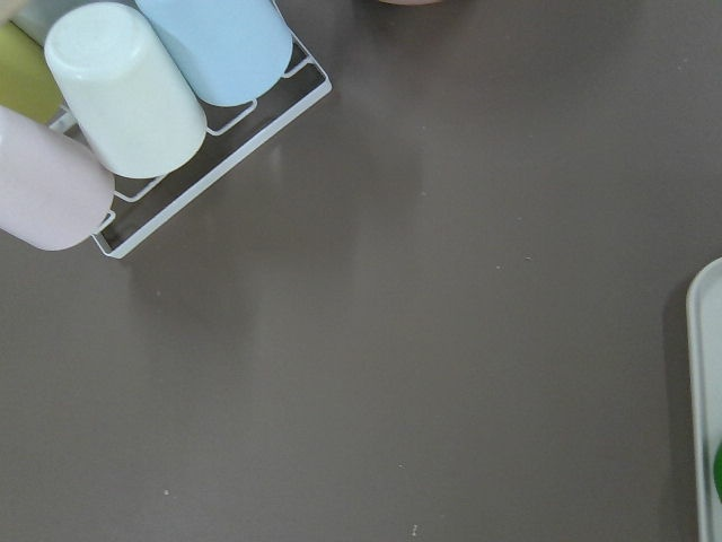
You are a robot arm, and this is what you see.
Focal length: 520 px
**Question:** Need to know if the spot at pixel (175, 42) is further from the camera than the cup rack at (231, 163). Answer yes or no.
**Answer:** no

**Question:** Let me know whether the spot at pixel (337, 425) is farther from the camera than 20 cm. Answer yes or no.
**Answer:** yes

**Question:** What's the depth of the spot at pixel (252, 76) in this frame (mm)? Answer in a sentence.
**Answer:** Looking through the camera, the spot at pixel (252, 76) is about 301 mm away.

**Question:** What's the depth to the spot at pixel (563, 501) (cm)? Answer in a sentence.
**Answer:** Seen from the camera, the spot at pixel (563, 501) lies at a depth of 35.3 cm.

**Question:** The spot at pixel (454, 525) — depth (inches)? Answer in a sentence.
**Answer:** The spot at pixel (454, 525) sits 14.2 in from the camera.

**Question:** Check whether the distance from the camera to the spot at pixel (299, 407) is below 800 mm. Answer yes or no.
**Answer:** yes

